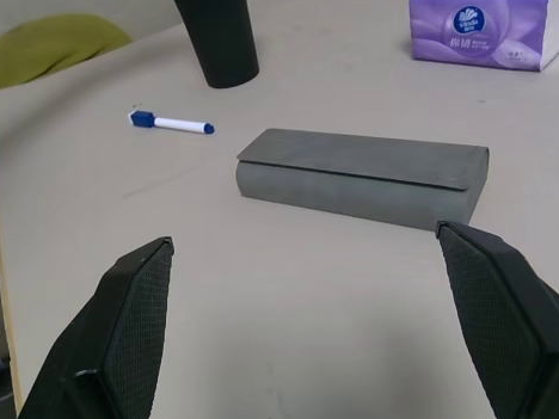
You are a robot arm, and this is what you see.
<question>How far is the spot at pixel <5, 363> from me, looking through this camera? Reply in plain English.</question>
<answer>Measured from the camera, the spot at pixel <5, 363> is 1.259 m away.</answer>
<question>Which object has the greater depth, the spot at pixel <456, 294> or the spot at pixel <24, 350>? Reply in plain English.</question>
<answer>Of the spot at pixel <456, 294> and the spot at pixel <24, 350>, the more remote from the camera is the spot at pixel <24, 350>.</answer>
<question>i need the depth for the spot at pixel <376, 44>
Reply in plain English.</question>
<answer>The spot at pixel <376, 44> lies at roughly 0.528 m from the camera.</answer>
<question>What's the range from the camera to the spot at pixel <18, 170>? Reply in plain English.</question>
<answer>The spot at pixel <18, 170> is at a depth of 0.478 m.</answer>
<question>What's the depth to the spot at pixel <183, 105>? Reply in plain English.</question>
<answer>Measured from the camera, the spot at pixel <183, 105> is 0.517 m away.</answer>
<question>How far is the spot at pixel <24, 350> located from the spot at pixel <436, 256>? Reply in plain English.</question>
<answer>The segment joining the spot at pixel <24, 350> and the spot at pixel <436, 256> has a length of 0.250 m.</answer>
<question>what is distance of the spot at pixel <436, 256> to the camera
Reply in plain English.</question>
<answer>From where the picture was taken, the spot at pixel <436, 256> is about 0.270 m away.</answer>
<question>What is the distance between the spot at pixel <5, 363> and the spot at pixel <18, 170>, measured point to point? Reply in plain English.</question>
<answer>The segment joining the spot at pixel <5, 363> and the spot at pixel <18, 170> has a length of 1.032 m.</answer>
